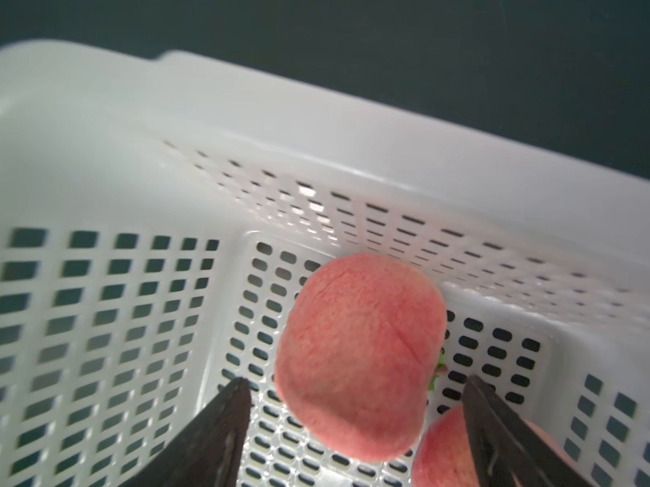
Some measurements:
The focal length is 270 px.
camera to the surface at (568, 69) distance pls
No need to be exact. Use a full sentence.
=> The surface at (568, 69) lies at roughly 136 mm from the camera.
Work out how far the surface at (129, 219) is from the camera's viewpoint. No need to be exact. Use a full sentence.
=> The z-distance from the camera to the surface at (129, 219) is 120 mm.
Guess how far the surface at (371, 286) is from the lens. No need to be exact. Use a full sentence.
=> Relative to the camera, the surface at (371, 286) sits at a depth of 103 mm.
